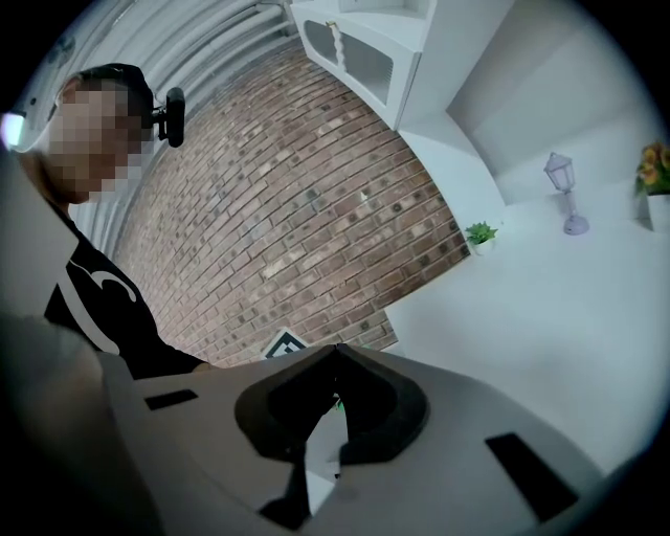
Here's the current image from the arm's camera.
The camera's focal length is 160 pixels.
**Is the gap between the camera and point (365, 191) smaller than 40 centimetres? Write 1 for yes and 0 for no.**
0

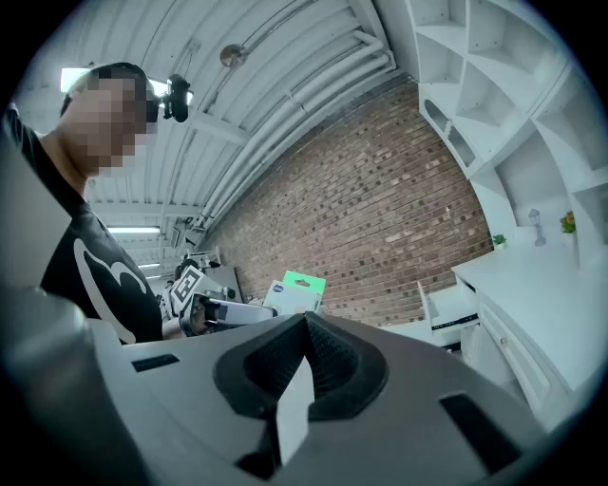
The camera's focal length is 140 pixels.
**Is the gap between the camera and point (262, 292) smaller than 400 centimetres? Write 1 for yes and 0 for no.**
1

